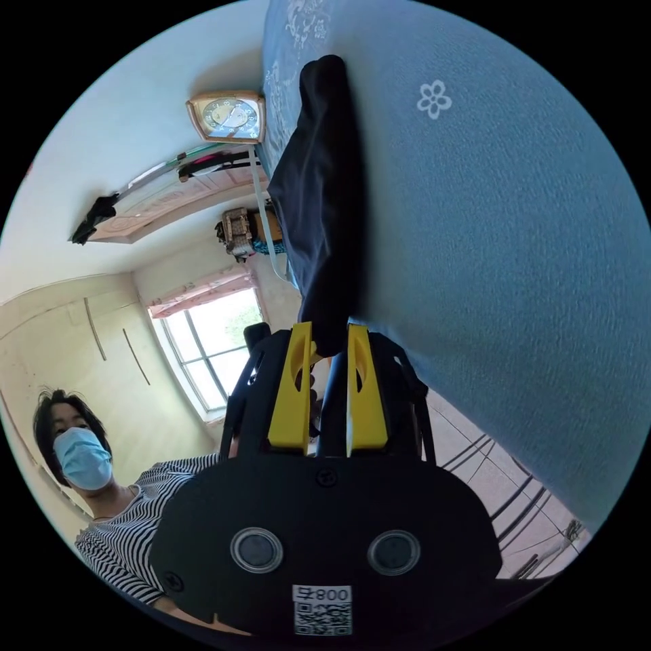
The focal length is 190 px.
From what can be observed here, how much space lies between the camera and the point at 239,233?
245.3 cm

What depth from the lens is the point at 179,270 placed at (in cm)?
304.4

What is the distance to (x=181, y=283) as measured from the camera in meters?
3.136

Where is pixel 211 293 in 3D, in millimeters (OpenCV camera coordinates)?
(-2382, -757, 3432)

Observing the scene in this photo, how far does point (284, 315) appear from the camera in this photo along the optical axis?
13.444 feet

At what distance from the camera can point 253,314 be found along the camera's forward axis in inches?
156.36

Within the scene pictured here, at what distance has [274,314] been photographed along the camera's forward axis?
402.1cm

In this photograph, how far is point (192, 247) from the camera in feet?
9.861

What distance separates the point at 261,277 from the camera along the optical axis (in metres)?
3.688

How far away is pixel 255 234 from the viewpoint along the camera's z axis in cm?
264.4

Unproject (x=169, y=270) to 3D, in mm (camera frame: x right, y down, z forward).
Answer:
(-3225, -1207, 2965)
